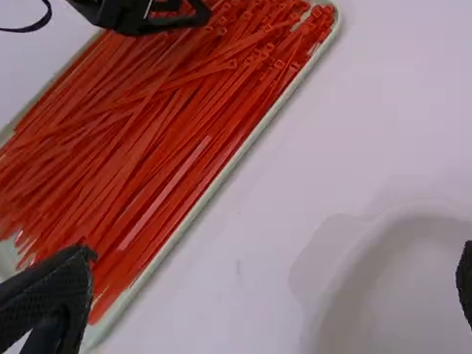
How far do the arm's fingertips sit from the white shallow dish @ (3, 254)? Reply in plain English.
Distance from the fingertips to the white shallow dish @ (3, 254): 14.2 in.
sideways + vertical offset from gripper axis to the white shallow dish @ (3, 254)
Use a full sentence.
Shift 9.8 in to the left and 7.2 in down.
